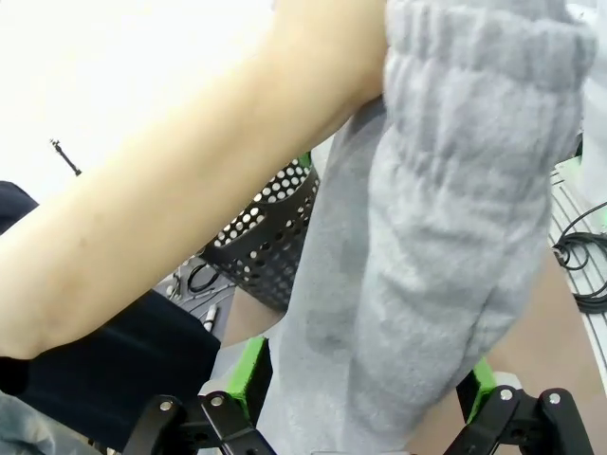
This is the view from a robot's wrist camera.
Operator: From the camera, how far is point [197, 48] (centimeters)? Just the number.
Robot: 148
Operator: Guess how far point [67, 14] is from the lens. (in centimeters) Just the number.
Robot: 128
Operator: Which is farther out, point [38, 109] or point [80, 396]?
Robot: point [38, 109]
